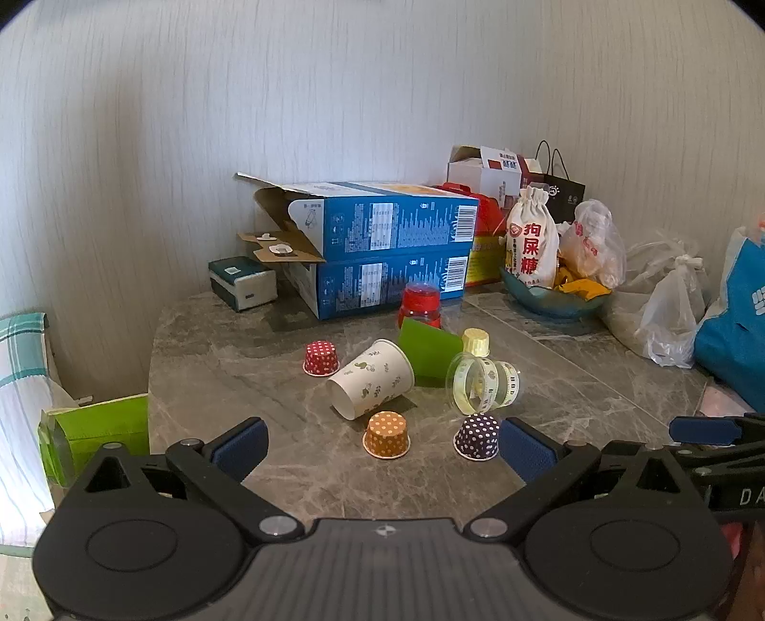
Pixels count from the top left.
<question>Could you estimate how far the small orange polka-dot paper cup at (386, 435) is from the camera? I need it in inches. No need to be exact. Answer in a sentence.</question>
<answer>Seen from the camera, the small orange polka-dot paper cup at (386, 435) lies at a depth of 13 inches.</answer>
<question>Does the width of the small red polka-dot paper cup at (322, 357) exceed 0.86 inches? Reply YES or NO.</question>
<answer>YES</answer>
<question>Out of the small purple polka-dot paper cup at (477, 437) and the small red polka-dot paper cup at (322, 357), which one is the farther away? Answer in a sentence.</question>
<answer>When the small purple polka-dot paper cup at (477, 437) and the small red polka-dot paper cup at (322, 357) are compared by camera distance, the farther is the small red polka-dot paper cup.</answer>
